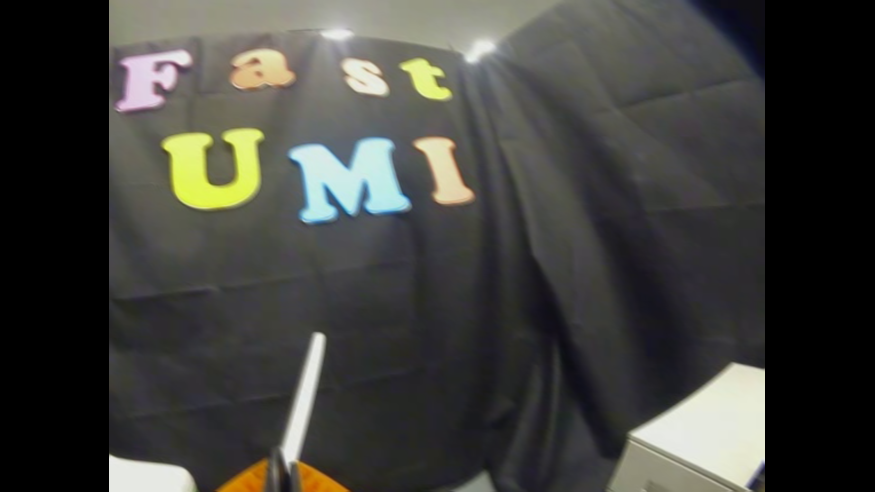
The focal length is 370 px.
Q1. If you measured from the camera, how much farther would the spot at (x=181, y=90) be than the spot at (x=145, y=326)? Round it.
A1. 0.20 metres more distance.

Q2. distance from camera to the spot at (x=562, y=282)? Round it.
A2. It's about 1.18 metres away.

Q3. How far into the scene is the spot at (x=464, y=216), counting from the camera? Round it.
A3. 1.33 metres, roughly.

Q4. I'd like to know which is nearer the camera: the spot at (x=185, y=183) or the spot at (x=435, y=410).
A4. The spot at (x=185, y=183) is the nearer one.

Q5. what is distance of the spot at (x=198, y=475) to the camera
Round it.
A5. About 0.72 metres from the camera.

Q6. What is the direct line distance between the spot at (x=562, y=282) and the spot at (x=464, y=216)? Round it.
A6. Around 0.42 metres, point to point.

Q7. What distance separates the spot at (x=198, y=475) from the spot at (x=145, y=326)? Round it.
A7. I get 0.55 metres.

